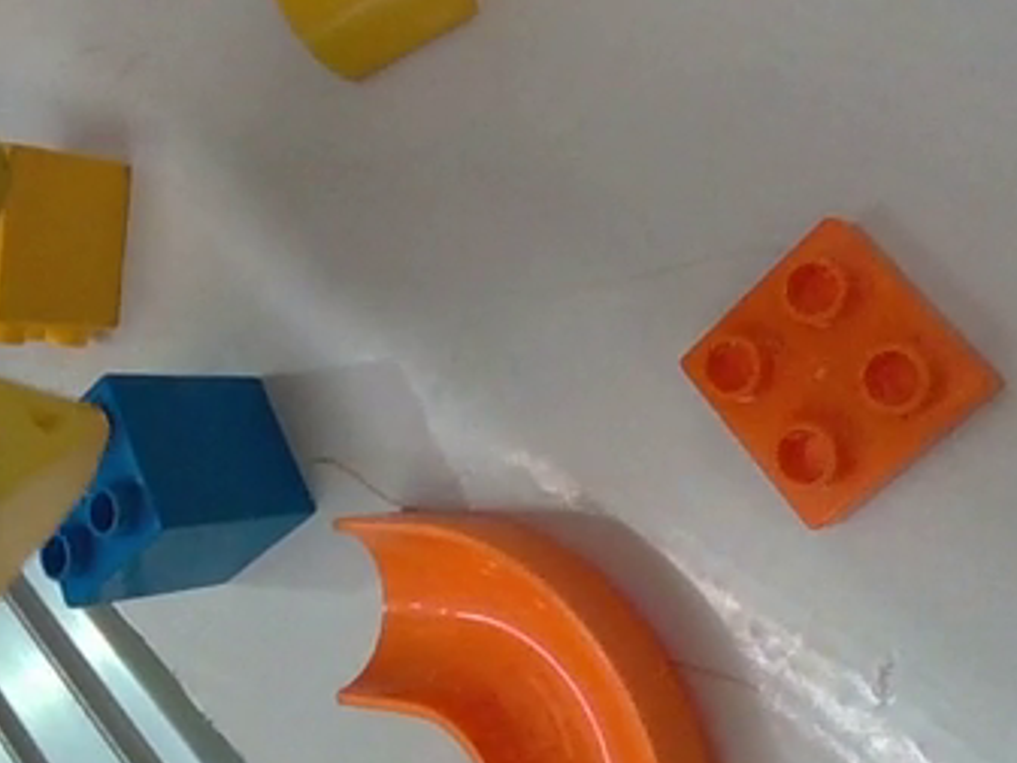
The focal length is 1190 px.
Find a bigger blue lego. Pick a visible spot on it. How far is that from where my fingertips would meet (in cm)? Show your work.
Where the fingertips would meet: at (471, 731), depth ≈ 9.4 cm
Bigger blue lego: at (201, 485), depth ≈ 21.4 cm
Forward = object depth - fingertip depth = 21.4 - 9.4 = 12.0 cm
Right of the fingertips ≈ -4.7 cm
Down from the fingertips ≈ -0.1 cm
Straight-line distance = √(forward² + right² + down²) = √(12.0² + (-4.7)² + (-0.1)²) = 12.9 cm
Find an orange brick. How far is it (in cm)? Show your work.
Pixel: (833, 367)
Edge pixels: (753, 291), (913, 460)
Apparent size = √((913 - 753)² + (460 - 291)²) = 233 px
Actual size ≈ 3.2 cm
Depth = focal length × actual size / apparent size = 1190 × 3.2 / 233 = 16.3 cm
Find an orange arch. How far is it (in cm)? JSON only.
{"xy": [510, 646], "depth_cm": 19.1}
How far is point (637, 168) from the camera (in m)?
0.194
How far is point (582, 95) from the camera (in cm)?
20.1
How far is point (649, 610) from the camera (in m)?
0.188
